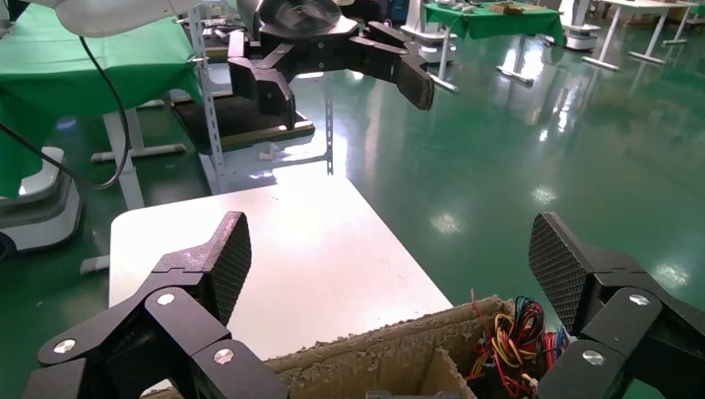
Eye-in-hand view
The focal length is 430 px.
Which has the larger distance to the camera, the surface at 437,157 or the surface at 504,318?
The surface at 437,157.

Estimate how far from the lens the surface at 394,105 is. No need to be exact.
325 cm.

The surface at 444,306 is it farther from camera than the surface at 506,68? Answer yes or no.
No.

Please tell me the depth of the surface at 679,152 as seen from the camera. No need to be exact.
274 cm.

How far back from the lens is the surface at 516,260? No need to be exact.
182 cm.

